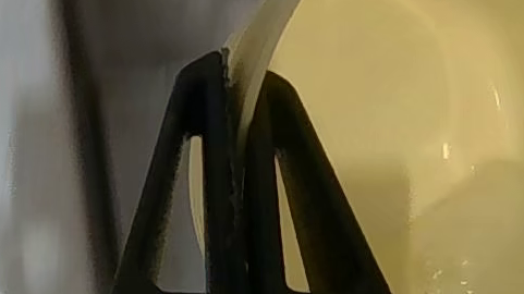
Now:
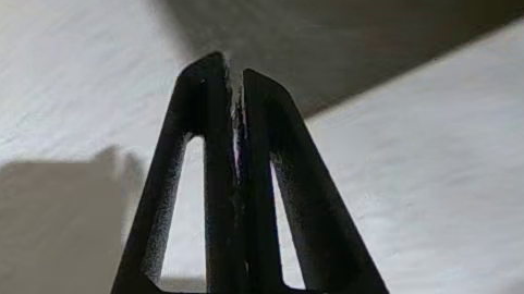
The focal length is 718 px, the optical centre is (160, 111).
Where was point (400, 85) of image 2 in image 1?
out of view
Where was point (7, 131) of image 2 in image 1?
out of view
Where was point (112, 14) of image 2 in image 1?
out of view
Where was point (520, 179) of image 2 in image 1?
out of view
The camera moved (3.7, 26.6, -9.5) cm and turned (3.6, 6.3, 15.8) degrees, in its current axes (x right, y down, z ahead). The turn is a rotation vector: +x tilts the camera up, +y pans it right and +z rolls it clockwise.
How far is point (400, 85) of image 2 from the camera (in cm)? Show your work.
In image 1: out of view, so can't triangulate
Depth by eye ≈ 34.0 cm
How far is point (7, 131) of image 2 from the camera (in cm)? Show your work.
In image 1: out of view, so can't triangulate
Depth by eye ≈ 32.2 cm
